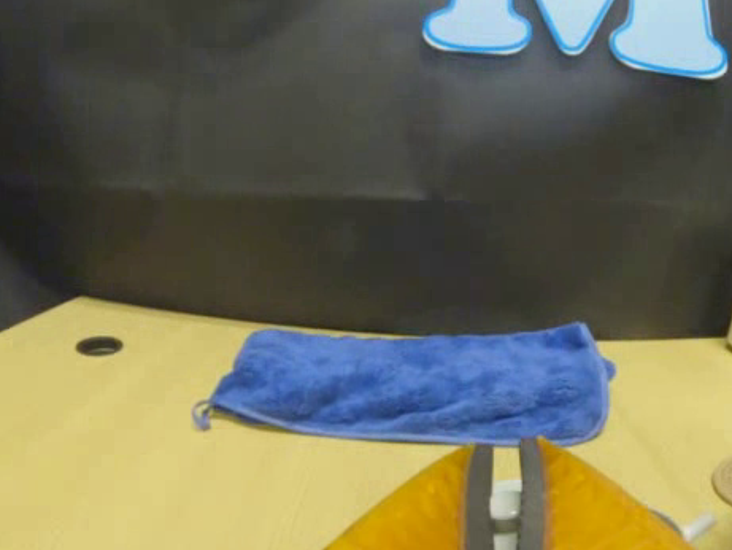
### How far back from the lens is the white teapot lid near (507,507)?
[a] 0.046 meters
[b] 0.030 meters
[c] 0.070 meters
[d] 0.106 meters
d

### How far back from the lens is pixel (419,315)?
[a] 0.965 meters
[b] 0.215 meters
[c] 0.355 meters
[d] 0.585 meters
d

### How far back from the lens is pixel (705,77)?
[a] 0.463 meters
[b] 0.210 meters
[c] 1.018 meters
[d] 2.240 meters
a

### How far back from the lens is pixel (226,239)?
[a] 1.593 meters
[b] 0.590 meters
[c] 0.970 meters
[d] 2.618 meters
b

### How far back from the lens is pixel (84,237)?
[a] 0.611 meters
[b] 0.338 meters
a

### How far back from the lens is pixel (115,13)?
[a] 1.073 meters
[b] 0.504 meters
b

